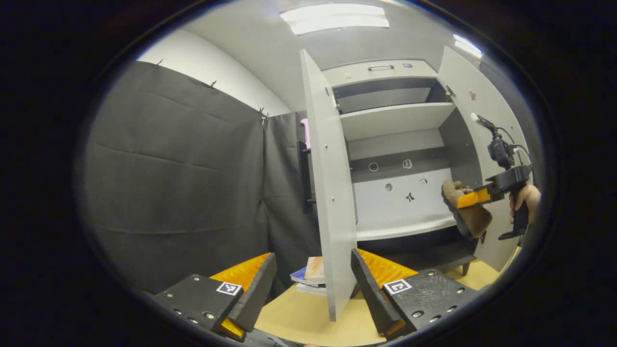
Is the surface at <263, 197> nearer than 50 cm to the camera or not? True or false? False.
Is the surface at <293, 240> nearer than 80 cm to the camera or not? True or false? False.
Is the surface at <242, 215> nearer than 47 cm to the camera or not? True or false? False.
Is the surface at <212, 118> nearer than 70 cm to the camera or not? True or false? False.
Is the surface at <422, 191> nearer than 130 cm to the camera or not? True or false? True.
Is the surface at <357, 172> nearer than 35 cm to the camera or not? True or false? False.
